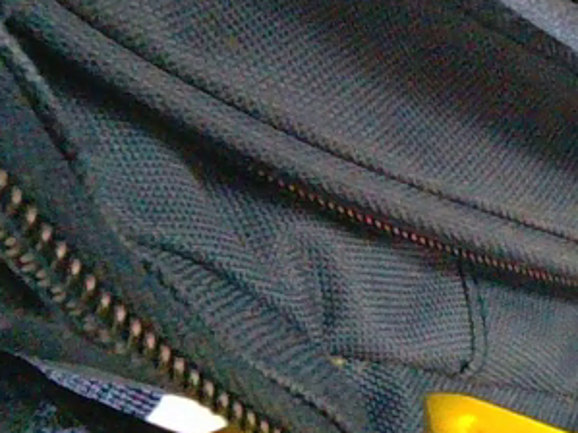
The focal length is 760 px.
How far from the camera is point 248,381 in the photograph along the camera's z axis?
3.06 inches

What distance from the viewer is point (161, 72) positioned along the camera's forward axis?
103 millimetres

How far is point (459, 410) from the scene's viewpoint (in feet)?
0.279

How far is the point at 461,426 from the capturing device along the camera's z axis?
81mm

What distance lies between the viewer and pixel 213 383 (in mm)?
77

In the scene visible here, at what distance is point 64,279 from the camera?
7.7 cm
